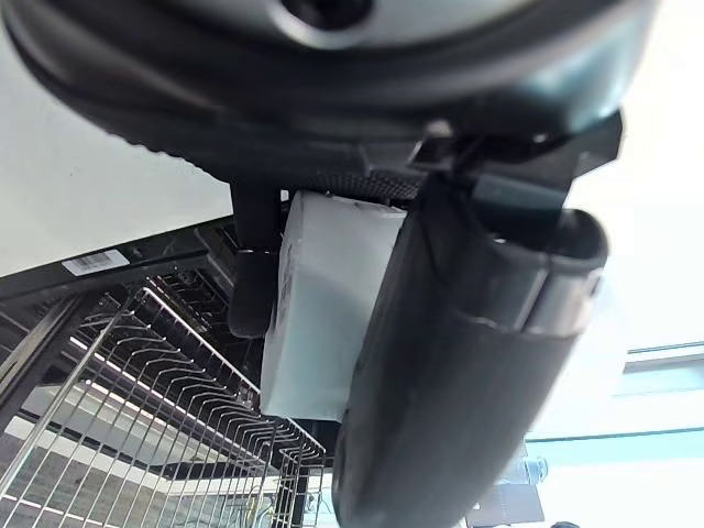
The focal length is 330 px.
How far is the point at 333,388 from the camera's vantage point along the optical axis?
0.091m

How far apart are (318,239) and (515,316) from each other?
54 mm

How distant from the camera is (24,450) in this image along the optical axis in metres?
0.260

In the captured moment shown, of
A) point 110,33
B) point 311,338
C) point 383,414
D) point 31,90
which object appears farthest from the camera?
point 31,90

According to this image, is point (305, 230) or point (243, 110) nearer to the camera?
point (243, 110)

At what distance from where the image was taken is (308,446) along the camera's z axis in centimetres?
61.2

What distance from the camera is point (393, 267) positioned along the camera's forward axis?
0.209 ft

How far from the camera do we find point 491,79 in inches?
1.64

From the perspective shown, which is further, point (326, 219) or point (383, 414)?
point (326, 219)

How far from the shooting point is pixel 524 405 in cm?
5.6

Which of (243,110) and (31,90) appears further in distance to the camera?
(31,90)

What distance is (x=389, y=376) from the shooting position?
0.203 ft

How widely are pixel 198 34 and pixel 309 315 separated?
0.059 metres

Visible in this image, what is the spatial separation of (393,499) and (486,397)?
0.115 feet

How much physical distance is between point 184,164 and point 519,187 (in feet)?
0.616

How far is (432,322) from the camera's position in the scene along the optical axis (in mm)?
53

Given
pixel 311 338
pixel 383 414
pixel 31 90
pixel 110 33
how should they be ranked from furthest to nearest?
pixel 31 90, pixel 311 338, pixel 383 414, pixel 110 33

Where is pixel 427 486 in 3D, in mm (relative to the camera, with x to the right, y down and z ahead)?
(12, 42, 67)

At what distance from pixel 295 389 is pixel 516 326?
0.208ft

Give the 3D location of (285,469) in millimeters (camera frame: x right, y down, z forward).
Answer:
(-156, 374, 653)

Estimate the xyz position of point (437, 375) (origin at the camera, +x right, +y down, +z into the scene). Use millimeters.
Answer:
(12, 16, 55)

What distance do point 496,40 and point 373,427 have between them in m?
0.067

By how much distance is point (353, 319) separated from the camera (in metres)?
0.086
